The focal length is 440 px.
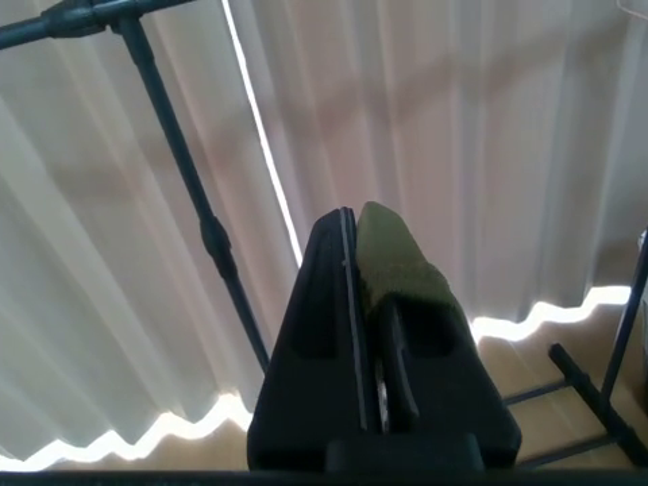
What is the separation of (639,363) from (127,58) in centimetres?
137.1

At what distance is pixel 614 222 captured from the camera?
1159 millimetres

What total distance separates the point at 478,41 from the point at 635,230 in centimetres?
75.5

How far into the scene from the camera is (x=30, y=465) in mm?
1258

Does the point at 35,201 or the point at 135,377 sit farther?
the point at 135,377

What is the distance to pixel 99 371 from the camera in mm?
1110

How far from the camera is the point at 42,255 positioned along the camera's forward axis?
895mm

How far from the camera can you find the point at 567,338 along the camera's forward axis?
1.266 meters

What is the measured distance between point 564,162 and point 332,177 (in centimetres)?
55.2

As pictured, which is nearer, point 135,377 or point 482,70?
point 482,70

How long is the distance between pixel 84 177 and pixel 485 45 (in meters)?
0.790

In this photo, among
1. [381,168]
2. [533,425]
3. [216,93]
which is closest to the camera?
[216,93]

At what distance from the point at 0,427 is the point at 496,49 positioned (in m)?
1.501

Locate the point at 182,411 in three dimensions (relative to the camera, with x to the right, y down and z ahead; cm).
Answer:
(-41.0, 48.6, 126.7)

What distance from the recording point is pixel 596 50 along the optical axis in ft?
2.858

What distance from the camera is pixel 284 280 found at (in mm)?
1030

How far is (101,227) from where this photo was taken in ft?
2.849

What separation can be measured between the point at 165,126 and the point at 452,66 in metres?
0.572

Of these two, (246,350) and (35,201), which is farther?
(246,350)

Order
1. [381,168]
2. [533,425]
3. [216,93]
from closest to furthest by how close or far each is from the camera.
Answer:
[216,93], [381,168], [533,425]

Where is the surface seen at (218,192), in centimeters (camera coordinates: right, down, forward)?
(-22.0, -10.6, 90.8)

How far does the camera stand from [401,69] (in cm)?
82.1

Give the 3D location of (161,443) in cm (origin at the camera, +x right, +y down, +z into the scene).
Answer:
(-47.9, 58.9, 128.0)
